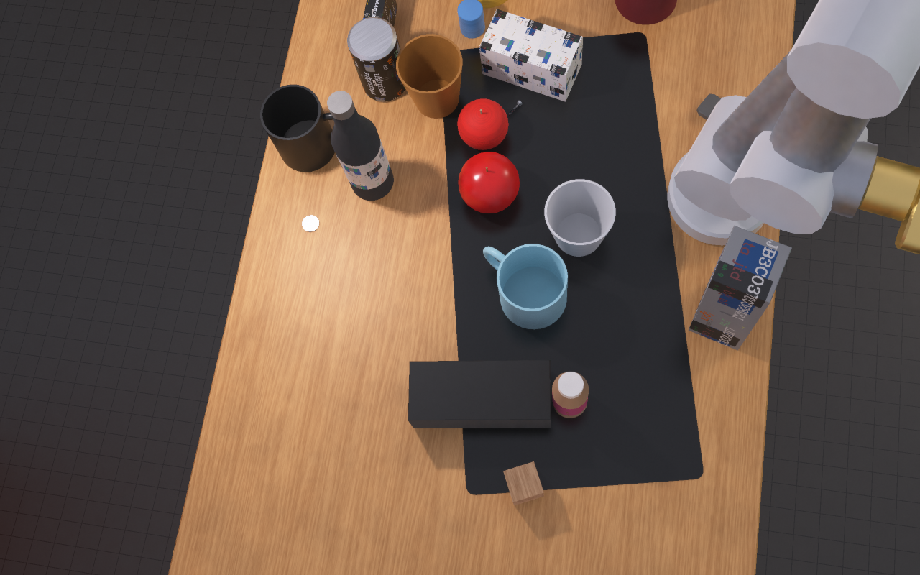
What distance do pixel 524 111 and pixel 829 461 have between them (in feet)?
3.12

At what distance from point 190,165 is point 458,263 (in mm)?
1039

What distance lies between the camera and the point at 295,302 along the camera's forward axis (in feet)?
4.58

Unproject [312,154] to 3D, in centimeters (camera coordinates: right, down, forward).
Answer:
(-20.0, -18.1, 140.7)

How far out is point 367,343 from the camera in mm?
1369

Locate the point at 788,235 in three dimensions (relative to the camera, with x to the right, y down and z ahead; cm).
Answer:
(65.3, -10.4, 206.3)

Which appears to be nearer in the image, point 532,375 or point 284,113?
point 532,375

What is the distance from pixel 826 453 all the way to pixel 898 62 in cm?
120.9

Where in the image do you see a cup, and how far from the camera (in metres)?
(579, 215), 1.393 metres

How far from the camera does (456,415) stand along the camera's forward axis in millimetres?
1270

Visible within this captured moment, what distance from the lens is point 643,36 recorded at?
4.827ft

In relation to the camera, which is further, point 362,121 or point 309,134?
point 309,134

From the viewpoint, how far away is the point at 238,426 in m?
1.35

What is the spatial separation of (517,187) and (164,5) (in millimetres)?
1340

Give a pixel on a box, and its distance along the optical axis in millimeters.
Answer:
[739,287], 1131 millimeters

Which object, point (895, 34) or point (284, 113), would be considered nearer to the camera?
point (895, 34)

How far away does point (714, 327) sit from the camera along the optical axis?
1.28m

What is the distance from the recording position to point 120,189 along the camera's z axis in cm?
222.4

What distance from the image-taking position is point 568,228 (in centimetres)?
138.9
